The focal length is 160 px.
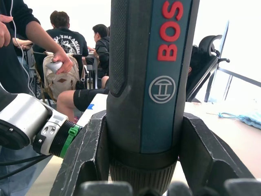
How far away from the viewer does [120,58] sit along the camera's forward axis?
6.3cm

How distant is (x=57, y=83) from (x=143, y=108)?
1.371 m

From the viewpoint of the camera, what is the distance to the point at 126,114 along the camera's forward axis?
0.219ft

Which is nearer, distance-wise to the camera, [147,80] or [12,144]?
[147,80]

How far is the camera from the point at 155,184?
8.0cm

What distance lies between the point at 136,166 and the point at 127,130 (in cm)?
1.9

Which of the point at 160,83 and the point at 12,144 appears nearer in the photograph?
the point at 160,83

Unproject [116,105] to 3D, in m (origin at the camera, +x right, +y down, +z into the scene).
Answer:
(-0.007, 0.004, 0.069)

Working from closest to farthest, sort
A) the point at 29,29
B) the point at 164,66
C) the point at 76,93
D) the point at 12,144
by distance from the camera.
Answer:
the point at 164,66 < the point at 12,144 < the point at 29,29 < the point at 76,93

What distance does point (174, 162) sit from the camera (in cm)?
8.1

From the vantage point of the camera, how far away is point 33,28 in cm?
70.3

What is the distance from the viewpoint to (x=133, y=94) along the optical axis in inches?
2.49

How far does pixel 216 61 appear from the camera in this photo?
1.014m

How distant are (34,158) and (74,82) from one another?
3.713 feet

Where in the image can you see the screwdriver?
[151, 81]

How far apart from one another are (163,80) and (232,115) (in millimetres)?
639

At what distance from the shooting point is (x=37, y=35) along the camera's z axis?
708 mm

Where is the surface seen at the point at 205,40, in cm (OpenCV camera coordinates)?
(49.3, -37.5, 108.8)
